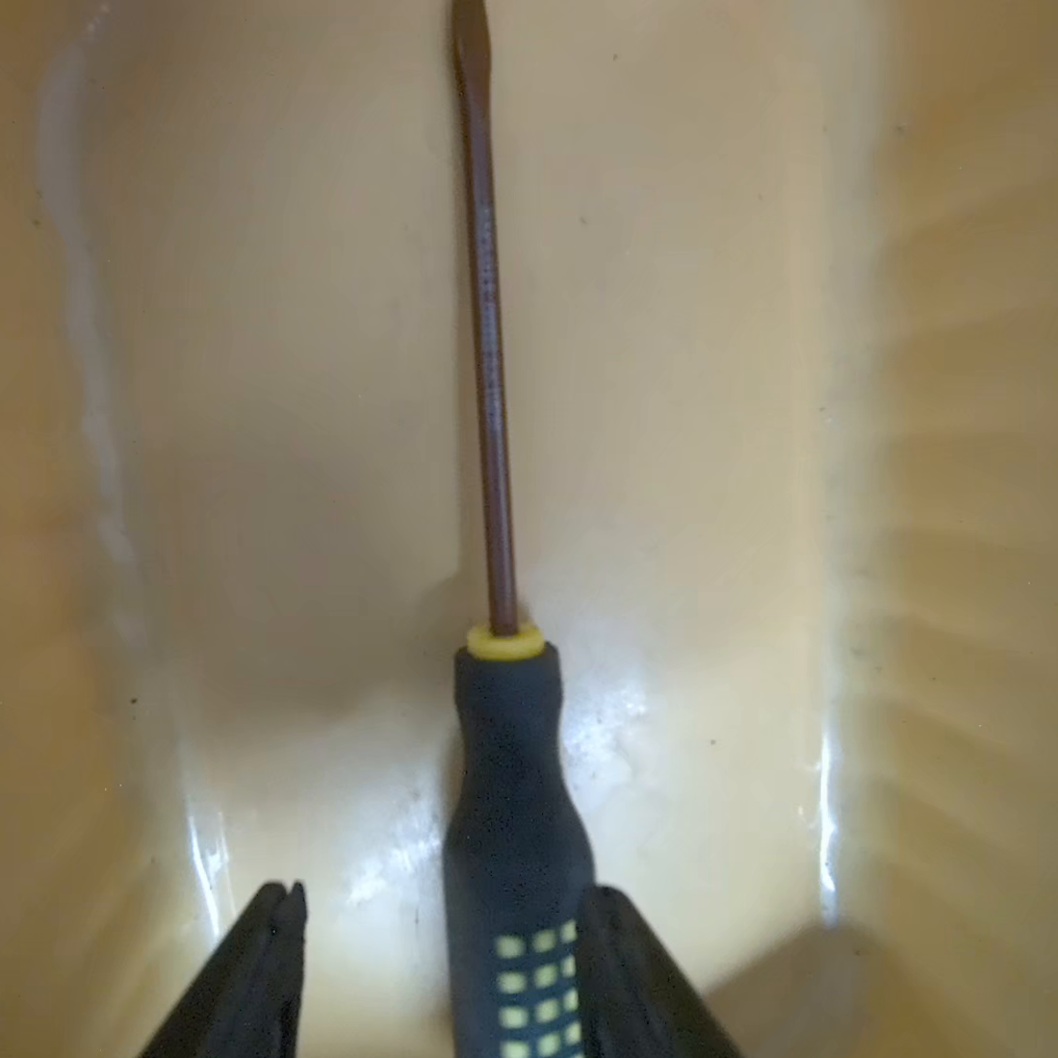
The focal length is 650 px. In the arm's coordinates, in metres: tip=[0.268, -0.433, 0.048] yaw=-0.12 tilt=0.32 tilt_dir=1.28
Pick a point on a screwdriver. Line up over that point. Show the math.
Screwdriver: pixel (519, 852)
Going straight down, the gripper lands at: (434, 811)
Gap right in the picture ≈ 0.015 m
Gap up in the picture ≈ -0.003 m
Picture right, in the arm's axes = (cos(yaw), sin(yaw)) = (cos(-0.12), sin(-0.12)) = (0.993, -0.120)
Picture up, in the arm's axes = (-sin(yaw), cos(yaw)) = (0.120, 0.993)
Move = gap right × picture right + gap up × picture up = 0.015 × (0.993, -0.120) + (-0.003) × (0.120, 0.993) = (0.015, -0.005) m
New position = tip + move = (0.268, -0.433) + (0.015, -0.005) = (0.283, -0.438) m
Length of the move = √(0.015² + (-0.005)²) = 0.016 m
Lined up before moving (within 0.02 m)? 0.016 < 0.02, so yes
